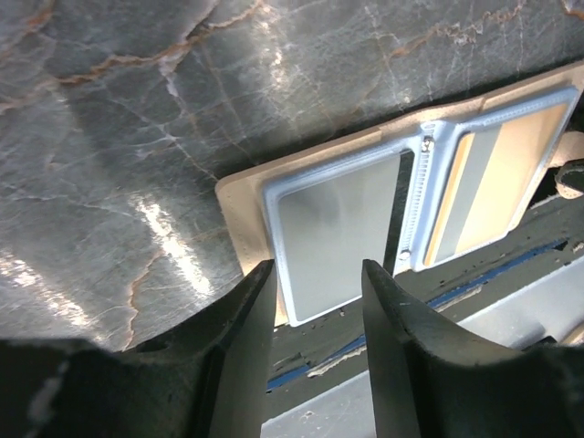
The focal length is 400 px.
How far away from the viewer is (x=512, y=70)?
143 mm

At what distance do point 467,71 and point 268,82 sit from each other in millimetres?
74

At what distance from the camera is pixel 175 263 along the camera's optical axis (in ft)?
0.48

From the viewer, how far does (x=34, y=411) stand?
3.2 cm

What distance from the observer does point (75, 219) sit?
120mm

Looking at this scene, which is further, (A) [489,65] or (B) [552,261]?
(B) [552,261]

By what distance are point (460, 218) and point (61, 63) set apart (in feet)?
0.54

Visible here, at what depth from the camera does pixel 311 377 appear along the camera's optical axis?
260mm

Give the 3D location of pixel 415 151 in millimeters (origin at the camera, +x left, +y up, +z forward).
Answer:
(-46, 25, 143)

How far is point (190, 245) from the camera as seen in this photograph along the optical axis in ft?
0.47

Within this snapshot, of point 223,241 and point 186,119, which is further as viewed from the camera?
point 223,241

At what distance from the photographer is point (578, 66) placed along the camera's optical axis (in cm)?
15.0

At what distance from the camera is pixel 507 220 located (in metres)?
0.20

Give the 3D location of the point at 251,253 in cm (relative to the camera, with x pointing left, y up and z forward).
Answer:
(1.5, -1.3, 15.4)

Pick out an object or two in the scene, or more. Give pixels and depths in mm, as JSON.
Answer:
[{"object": "gold card", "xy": [515, 173], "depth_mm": 175}]

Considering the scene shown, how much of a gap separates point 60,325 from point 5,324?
16 mm

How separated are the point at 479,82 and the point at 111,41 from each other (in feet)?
0.40
